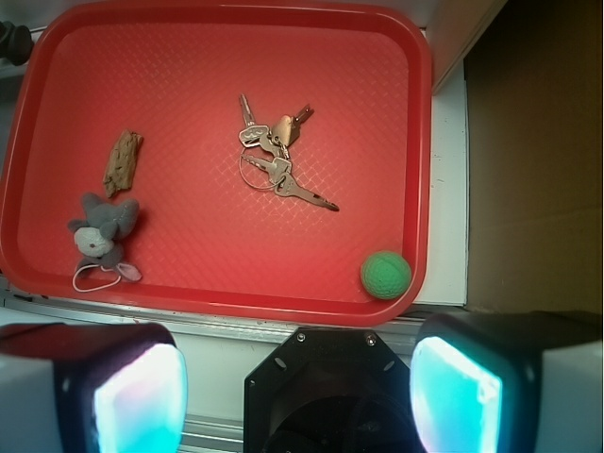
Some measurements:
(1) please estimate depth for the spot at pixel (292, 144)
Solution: 29.9 cm
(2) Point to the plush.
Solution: (103, 239)
